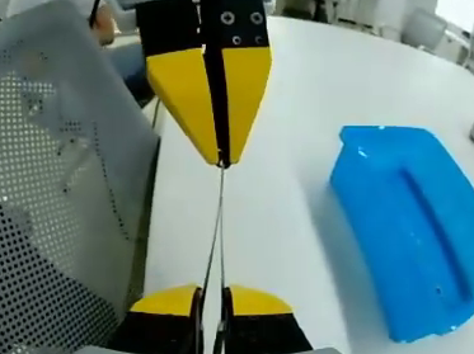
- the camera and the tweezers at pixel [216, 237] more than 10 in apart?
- no
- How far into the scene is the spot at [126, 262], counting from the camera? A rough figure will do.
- 7 in
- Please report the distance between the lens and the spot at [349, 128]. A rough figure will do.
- 8 in
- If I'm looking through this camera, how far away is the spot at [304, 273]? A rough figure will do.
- 7 in
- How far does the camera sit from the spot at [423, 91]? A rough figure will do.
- 17 in
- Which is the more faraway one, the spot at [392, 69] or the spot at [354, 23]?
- the spot at [354, 23]
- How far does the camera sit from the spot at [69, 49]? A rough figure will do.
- 6 in
